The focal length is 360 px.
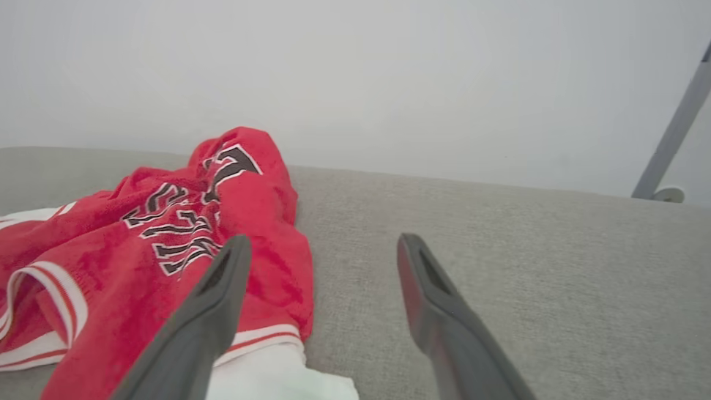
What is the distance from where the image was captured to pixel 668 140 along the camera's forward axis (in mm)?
521

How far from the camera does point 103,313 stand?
0.646ft

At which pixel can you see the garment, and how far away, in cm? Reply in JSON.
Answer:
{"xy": [140, 264], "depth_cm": 23.8}

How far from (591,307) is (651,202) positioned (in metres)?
0.195

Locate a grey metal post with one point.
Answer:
[704,65]

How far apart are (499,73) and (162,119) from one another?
0.519 m

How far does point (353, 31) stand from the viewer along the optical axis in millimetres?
462

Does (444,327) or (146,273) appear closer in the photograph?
(444,327)

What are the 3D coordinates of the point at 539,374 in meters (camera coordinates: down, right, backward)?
(0.101, 0.105, -0.225)

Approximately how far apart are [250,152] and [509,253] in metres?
0.230

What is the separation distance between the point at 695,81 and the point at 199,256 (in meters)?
0.602

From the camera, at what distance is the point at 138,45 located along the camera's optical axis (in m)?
0.504

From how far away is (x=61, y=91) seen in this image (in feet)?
1.880

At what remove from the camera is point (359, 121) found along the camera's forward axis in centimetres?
54.0

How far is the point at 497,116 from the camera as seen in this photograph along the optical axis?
0.511m

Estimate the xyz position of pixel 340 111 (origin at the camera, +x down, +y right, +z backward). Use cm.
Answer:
(-13.0, -2.1, -53.3)

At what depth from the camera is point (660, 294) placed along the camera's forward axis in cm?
27.9

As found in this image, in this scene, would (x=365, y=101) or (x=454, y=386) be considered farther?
(x=365, y=101)

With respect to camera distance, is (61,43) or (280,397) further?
(61,43)
